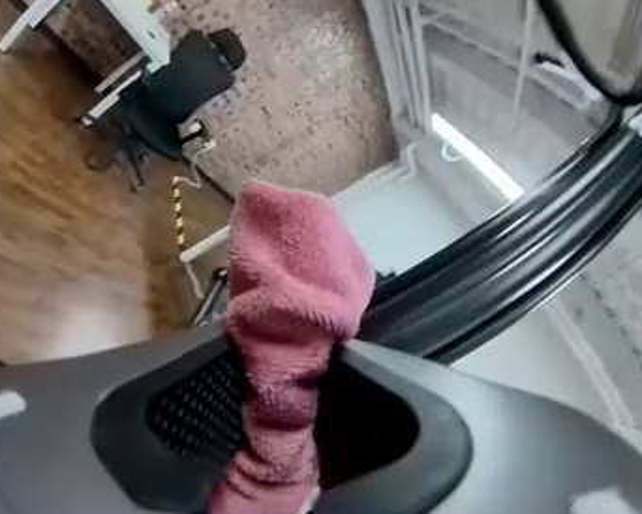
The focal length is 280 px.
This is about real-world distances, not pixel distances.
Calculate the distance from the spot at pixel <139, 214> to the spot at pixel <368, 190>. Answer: 292 centimetres
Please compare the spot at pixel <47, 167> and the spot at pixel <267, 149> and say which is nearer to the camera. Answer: The spot at pixel <47, 167>
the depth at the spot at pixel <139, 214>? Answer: 167 centimetres
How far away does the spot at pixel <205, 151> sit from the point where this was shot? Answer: 262 centimetres
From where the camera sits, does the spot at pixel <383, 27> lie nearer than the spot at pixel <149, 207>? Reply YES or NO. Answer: NO
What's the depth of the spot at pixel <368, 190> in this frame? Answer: 381 centimetres
